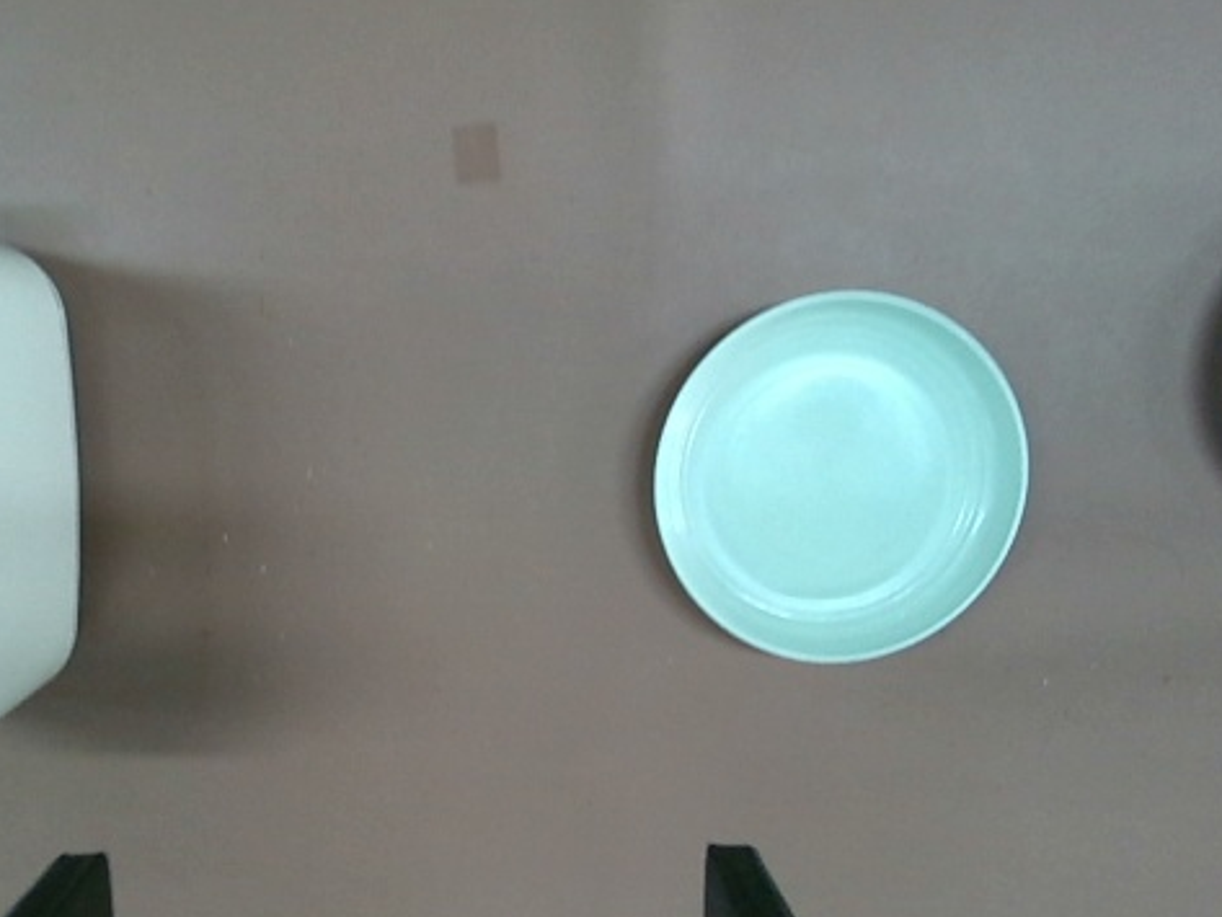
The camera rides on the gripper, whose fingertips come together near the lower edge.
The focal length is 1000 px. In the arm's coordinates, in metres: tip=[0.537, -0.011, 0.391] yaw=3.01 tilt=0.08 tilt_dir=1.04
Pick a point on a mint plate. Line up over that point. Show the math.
Mint plate: at (843, 473)
Where the gripper would land: (481, 491)
Gap right in the image ≈ 0.199 m
Gap up in the image ≈ 0.008 m
Image right, in the arm's axes = (cos(yaw), sin(yaw)) = (cos(3.01), sin(3.01)) = (-0.991, 0.131)
Image up, in the arm's axes = (-sin(yaw), cos(yaw)) = (-0.131, -0.991)
Move = gap right × image right + gap up × image up = 0.199 × (-0.991, 0.131) + 0.008 × (-0.131, -0.991) = (-0.198, 0.018) m
Goal = tip + move = (0.537, -0.011) + (-0.198, 0.018) = (0.339, 0.007) m
Distance to move = √((-0.198)² + 0.018²) = 0.199 m
Lined up before the move (within 0.02 m)? 0.199 ≥ 0.02, so no
